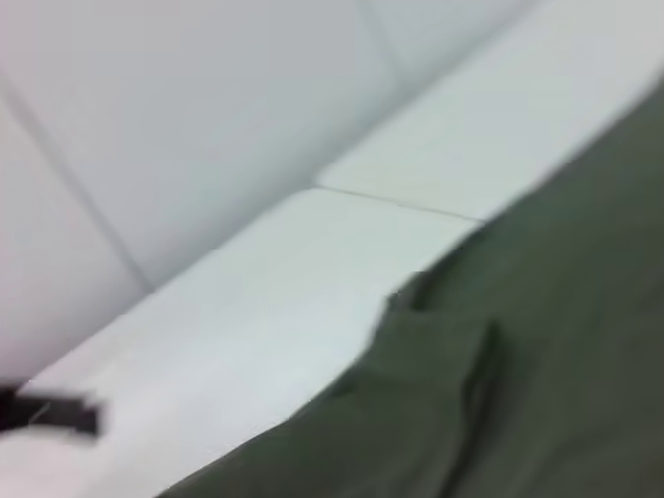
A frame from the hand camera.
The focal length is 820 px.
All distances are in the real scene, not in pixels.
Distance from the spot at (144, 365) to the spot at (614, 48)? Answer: around 22.4 inches
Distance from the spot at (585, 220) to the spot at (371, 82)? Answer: around 17.5 inches
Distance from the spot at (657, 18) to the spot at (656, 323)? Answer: around 19.9 inches
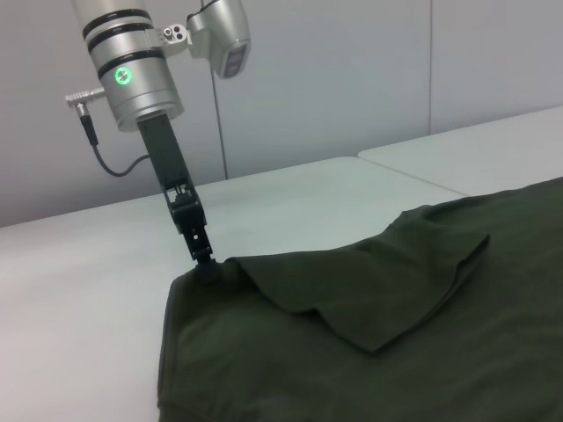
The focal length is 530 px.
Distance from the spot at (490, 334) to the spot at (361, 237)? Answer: around 8.1 inches
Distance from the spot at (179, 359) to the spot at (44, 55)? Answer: around 20.9 inches
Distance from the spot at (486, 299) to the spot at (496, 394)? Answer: around 4.5 inches
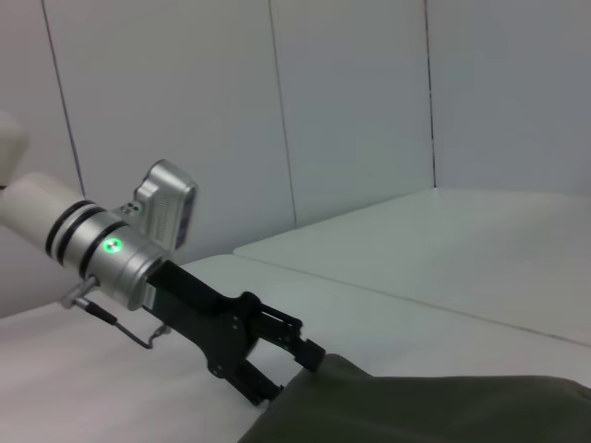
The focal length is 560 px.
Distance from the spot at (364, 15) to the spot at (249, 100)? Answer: around 12.8 inches
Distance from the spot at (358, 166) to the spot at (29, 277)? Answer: around 26.7 inches
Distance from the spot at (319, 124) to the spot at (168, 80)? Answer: around 12.9 inches
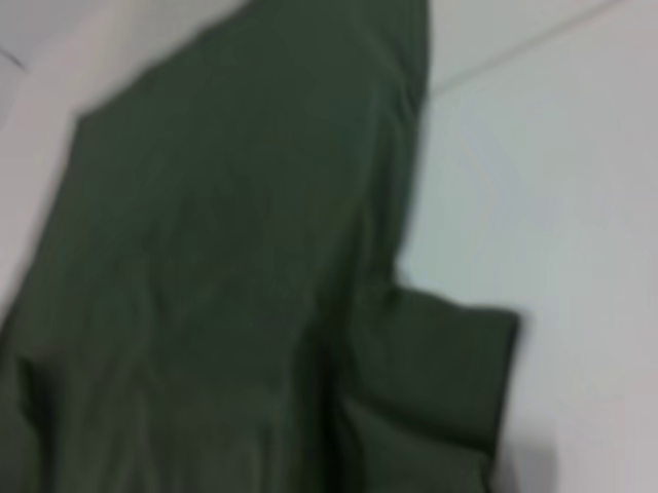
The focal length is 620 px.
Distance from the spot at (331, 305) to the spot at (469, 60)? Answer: around 7.3 inches
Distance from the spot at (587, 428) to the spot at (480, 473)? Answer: around 1.9 inches
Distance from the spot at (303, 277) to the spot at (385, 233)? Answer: around 2.5 inches
